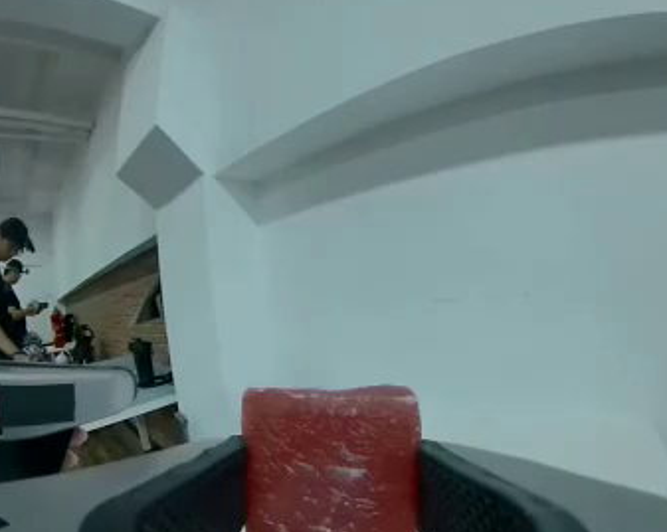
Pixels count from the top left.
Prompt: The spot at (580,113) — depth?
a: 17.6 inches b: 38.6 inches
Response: a

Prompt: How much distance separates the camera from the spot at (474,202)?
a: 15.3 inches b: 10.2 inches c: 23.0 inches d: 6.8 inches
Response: c

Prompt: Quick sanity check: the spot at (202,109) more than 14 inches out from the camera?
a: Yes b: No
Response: a

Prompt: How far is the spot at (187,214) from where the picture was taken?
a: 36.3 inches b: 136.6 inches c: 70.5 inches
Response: a

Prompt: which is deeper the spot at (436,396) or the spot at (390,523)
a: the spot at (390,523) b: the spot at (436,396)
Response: b

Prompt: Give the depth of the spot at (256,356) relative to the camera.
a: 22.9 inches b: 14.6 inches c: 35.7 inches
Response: c

